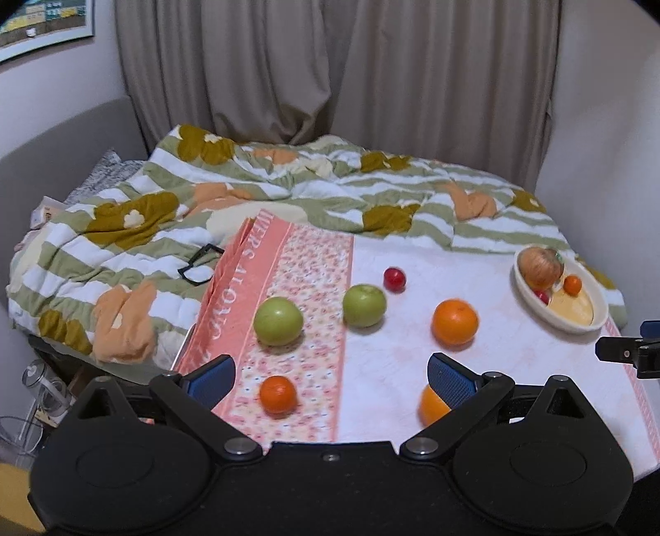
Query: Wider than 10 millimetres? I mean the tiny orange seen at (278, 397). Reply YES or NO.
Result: YES
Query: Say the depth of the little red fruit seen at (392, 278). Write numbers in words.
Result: four hundred eight millimetres
